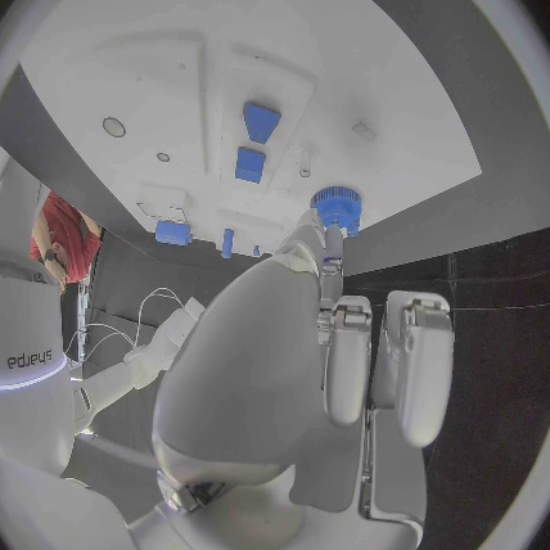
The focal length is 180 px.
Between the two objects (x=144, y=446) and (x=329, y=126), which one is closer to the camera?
(x=329, y=126)

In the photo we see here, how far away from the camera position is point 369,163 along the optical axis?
13.4 cm

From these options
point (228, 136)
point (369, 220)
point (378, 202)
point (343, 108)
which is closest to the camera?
point (343, 108)

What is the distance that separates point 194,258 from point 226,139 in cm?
59.4

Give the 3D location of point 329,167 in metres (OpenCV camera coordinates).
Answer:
(0.052, -0.081, 0.150)

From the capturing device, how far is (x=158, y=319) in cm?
111.7

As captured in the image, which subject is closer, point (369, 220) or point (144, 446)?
point (369, 220)

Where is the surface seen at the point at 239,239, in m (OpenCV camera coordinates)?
(-0.065, -0.052, 0.316)

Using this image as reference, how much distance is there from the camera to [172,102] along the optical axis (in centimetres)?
8.4

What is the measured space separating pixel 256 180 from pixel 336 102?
7.8cm

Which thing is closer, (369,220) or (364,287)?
(369,220)

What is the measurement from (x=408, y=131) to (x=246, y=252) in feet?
1.11

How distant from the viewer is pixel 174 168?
149 millimetres

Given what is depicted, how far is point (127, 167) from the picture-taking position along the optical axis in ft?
0.45

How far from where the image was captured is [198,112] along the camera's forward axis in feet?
0.31

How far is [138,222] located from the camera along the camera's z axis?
0.31 metres

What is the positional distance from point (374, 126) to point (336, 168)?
5.2 centimetres

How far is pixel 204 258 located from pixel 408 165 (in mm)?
627

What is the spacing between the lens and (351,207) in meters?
0.18

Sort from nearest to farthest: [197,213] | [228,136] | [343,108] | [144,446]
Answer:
[343,108], [228,136], [197,213], [144,446]

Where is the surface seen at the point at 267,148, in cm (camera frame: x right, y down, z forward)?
(-0.5, -8.2, 12.8)

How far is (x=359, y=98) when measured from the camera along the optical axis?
84mm

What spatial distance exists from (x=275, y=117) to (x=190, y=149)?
3.12 inches
